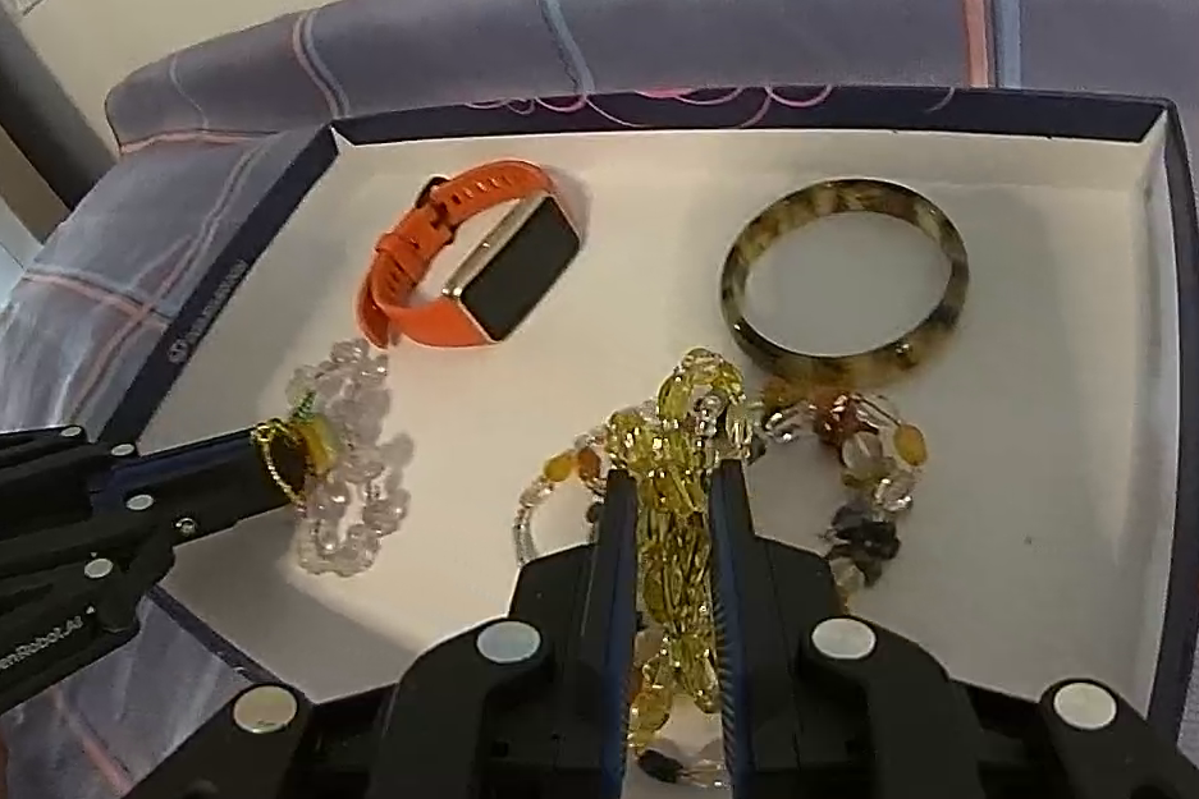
### depth of the orange watch at (531, 248)
I need it in centimeters.
around 22.0 cm

### Find the true width of the orange watch at (531, 248). I need it in centimeters.
around 6.7 cm

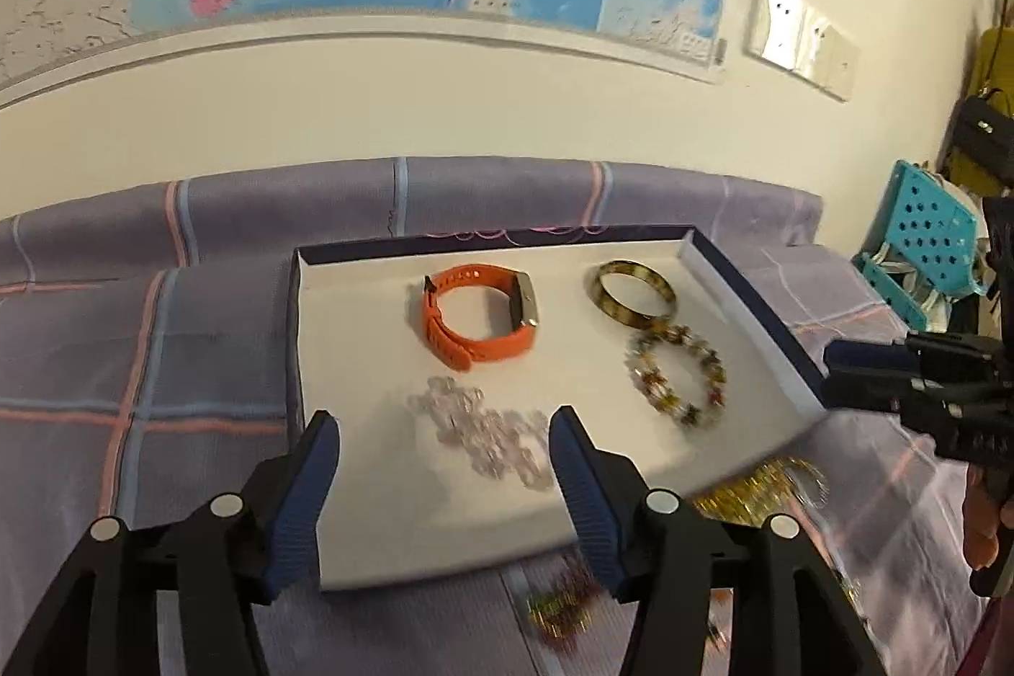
### depth of the white tray at (408, 508)
I need it in centimeters.
around 16.8 cm

